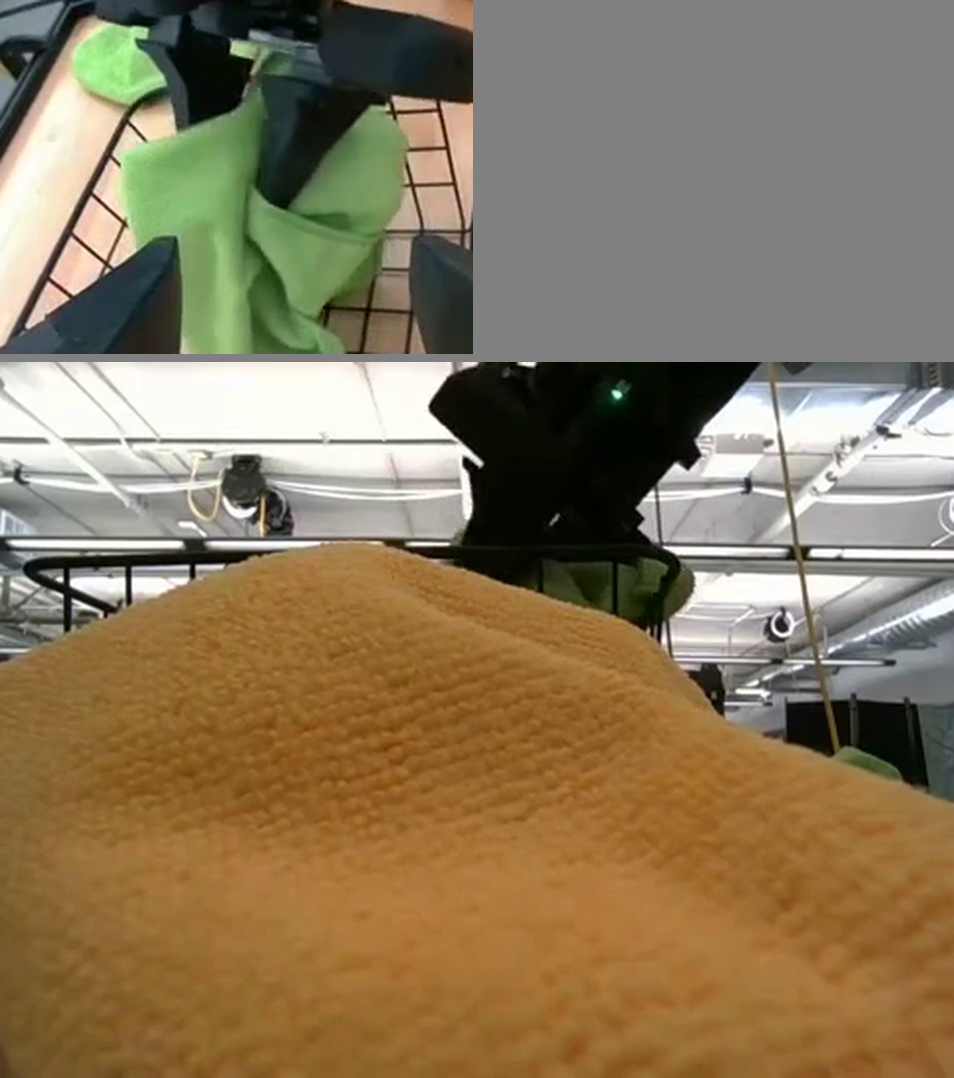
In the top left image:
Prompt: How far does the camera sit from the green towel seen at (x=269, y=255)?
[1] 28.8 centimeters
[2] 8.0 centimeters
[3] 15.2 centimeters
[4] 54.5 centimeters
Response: 1

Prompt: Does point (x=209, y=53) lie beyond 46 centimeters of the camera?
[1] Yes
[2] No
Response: 2

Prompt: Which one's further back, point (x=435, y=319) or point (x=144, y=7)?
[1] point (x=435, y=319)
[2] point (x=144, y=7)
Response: 2

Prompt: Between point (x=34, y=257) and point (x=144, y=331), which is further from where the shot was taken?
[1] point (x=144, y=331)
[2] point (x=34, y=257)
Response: 2

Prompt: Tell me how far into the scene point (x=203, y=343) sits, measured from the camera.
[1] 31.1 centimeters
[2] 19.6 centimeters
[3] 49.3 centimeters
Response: 1

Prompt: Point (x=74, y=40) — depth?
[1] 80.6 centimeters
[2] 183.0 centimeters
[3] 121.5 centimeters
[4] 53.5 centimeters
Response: 1

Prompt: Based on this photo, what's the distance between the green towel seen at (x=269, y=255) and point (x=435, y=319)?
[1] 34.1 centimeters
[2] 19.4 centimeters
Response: 2

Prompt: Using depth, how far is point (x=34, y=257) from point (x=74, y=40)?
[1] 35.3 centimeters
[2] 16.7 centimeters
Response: 1

